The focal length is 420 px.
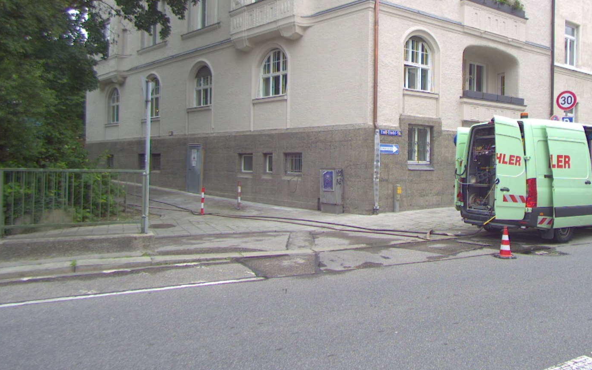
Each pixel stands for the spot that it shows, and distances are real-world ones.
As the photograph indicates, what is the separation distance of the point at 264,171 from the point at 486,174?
9.72 metres

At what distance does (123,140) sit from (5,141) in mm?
14547

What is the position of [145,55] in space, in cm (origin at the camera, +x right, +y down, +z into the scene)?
(-825, -687, 2372)

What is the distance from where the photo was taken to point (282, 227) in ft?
35.3

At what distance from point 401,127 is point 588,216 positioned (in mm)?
6282

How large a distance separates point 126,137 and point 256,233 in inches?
716

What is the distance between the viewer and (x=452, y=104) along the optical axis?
49.5 feet

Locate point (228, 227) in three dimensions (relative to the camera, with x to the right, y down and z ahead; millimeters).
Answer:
(-1658, 1014, 10766)

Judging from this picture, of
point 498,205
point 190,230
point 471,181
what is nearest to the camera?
point 498,205

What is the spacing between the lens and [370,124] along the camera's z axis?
13338 mm

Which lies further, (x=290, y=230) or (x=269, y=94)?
(x=269, y=94)

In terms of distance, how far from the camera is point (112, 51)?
25.2 m

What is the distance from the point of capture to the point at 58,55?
44.5 ft

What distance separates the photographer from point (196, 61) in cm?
2028

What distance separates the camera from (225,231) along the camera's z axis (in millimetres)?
10290

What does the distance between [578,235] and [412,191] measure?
5782 millimetres

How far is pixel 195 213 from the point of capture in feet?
45.4

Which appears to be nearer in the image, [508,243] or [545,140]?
[508,243]

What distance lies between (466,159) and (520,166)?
1680 mm

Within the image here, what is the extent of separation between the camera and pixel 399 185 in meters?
14.0

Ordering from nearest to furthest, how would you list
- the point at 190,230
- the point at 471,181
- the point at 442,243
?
the point at 471,181, the point at 190,230, the point at 442,243

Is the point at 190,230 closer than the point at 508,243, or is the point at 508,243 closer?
the point at 508,243

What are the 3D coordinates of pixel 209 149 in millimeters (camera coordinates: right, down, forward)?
(-3836, -1537, 19327)
